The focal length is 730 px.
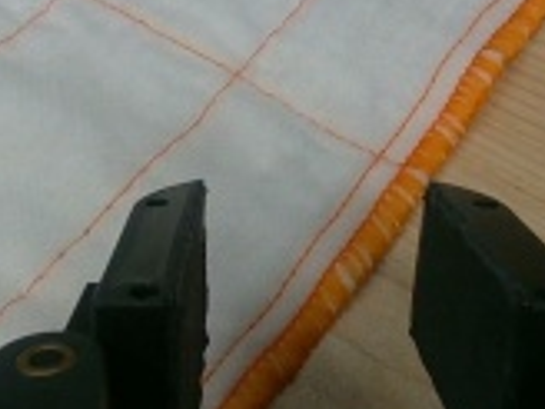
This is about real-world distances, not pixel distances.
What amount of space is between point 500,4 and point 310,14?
1.77 inches

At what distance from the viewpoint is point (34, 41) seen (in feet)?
0.52

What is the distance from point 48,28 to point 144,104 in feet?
0.10

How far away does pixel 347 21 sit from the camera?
6.57 inches

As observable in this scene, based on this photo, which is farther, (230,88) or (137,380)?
(230,88)

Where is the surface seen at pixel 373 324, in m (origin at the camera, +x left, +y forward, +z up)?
(-0.018, 0.130, -0.021)

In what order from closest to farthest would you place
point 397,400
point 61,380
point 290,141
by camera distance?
1. point 61,380
2. point 397,400
3. point 290,141

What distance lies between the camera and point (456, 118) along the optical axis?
0.15 m

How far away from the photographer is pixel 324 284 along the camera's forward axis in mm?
133

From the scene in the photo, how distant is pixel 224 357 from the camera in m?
0.12

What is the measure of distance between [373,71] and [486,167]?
3.2 centimetres

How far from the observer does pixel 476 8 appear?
0.17m

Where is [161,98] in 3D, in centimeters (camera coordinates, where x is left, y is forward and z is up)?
(2.4, 15.3, 2.3)

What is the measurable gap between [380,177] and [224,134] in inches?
1.30

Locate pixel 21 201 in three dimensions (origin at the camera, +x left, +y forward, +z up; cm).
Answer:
(4.9, 13.9, 0.1)

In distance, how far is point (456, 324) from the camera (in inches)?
3.33

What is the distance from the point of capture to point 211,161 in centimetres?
14.5

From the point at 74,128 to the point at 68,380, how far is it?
0.09m

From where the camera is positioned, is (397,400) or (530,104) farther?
(530,104)

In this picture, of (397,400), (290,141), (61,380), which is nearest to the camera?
(61,380)

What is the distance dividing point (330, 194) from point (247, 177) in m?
0.02

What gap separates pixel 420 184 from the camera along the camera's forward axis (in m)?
0.14

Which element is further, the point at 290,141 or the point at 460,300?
the point at 290,141
